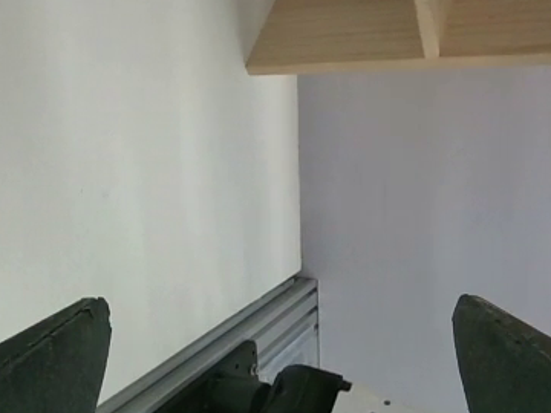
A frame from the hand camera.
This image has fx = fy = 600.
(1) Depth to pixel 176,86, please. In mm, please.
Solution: approx. 564 mm
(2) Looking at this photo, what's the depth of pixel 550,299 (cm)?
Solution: approx. 76.4 cm
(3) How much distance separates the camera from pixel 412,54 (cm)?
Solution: approx. 58.0 cm
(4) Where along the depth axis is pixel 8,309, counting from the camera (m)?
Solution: approx. 0.404 m
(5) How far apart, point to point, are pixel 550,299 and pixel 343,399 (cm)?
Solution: approx. 35.9 cm
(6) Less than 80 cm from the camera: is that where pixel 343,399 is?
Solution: yep
